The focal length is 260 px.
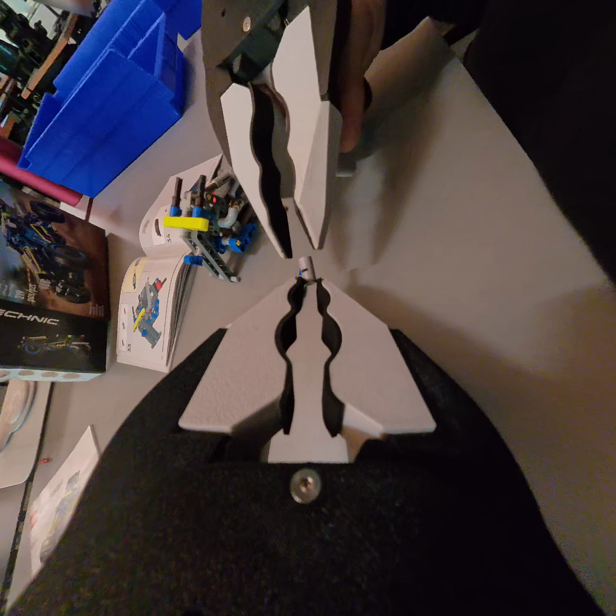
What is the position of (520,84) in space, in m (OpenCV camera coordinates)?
(0.123, -0.129, 0.149)

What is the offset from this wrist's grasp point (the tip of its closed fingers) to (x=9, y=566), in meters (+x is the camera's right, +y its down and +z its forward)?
(-0.350, 0.317, 0.150)

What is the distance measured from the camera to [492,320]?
0.139 m

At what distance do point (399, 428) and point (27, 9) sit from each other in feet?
21.678

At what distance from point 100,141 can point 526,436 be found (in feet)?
2.039

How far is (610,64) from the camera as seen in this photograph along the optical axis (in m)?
0.111

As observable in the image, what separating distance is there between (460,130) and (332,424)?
21.1 centimetres

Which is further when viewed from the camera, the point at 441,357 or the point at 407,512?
the point at 441,357

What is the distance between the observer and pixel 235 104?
0.147 meters

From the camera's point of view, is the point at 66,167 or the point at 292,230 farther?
the point at 66,167

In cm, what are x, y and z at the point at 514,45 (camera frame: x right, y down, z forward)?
(12.0, -15.2, 15.0)

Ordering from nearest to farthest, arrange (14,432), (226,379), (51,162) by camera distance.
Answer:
(226,379), (14,432), (51,162)

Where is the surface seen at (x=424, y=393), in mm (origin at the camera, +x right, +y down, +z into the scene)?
(33, 24, 73)

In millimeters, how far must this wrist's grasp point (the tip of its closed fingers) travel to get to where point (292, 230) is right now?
95

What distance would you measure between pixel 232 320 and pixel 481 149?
22.4 centimetres

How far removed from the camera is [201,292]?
26.6 cm

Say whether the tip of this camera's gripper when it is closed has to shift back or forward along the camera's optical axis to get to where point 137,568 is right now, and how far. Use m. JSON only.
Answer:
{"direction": "back", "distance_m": 0.112}

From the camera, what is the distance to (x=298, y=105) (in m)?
0.123

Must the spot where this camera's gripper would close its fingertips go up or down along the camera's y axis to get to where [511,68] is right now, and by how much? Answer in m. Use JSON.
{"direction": "up", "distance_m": 0.128}

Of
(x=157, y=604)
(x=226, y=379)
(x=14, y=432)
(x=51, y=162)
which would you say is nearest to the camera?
(x=157, y=604)

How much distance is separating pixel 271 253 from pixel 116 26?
562 millimetres

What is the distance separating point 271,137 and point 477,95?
14.7 centimetres

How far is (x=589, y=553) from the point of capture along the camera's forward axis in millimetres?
102

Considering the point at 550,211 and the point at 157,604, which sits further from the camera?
the point at 550,211

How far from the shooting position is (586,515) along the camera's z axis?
0.105 metres

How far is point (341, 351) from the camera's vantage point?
0.086 m

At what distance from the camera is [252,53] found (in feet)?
0.462
